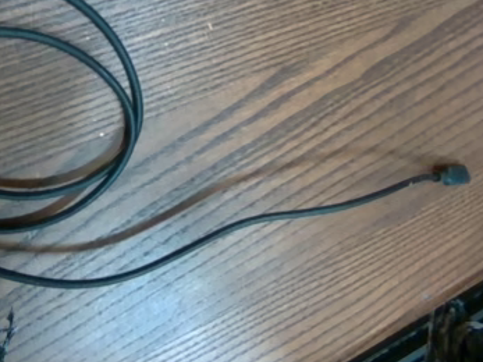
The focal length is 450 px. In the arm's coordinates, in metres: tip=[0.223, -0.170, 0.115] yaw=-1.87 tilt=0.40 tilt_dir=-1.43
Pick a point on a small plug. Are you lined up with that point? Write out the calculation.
Small plug: pixel (453, 173)
Spot straight below the gripper: (122, 172)
Gap right in the picture ≈ 0.200 m
Gap up in the picture ≈ -0.019 m
Picture right, in the arm's axes = (cos(yaw), sin(yaw)) = (cos(-1.87), sin(-1.87)) = (-0.295, -0.956)
Picture up, in the arm's axes = (-sin(yaw), cos(yaw)) = (0.956, -0.295)
Move = gap right · picture right + gap up · picture up = 0.200 · (-0.295, -0.956) + (-0.019) · (0.956, -0.295) = (-0.077, -0.186) m
Goal = tip + move = (0.223, -0.170) + (-0.077, -0.186) = (0.146, -0.356) m
Length of the move = √((-0.077)² + (-0.186)²) = 0.201 m
Lined up (within 0.02 m)? 0.201 ≥ 0.02, so no
